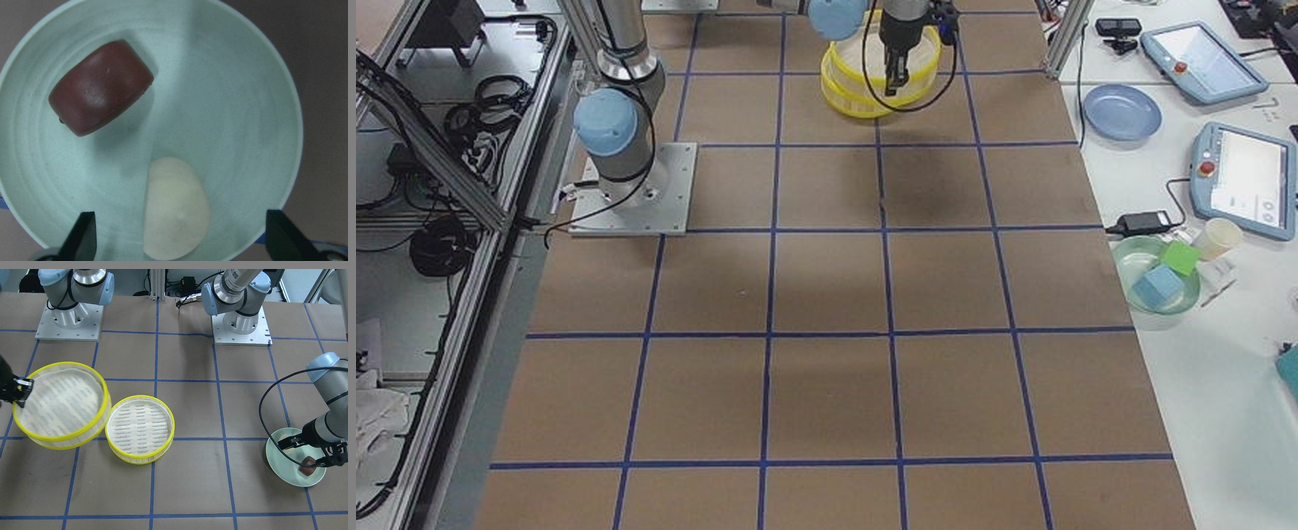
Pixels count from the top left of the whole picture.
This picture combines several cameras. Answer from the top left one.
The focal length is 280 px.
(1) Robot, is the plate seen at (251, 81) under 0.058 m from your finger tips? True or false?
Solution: false
